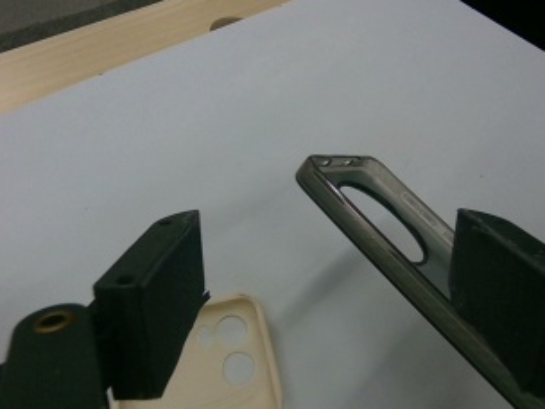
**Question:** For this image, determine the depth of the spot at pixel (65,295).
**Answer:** About 23.0 cm from the camera.

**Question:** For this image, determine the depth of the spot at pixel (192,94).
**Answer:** About 32.9 cm from the camera.

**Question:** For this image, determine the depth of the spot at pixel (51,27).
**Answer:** About 139.1 cm from the camera.

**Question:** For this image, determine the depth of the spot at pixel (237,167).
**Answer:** About 29.1 cm from the camera.

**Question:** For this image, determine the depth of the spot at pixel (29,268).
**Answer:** About 23.8 cm from the camera.

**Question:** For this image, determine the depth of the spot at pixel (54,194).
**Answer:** About 26.7 cm from the camera.

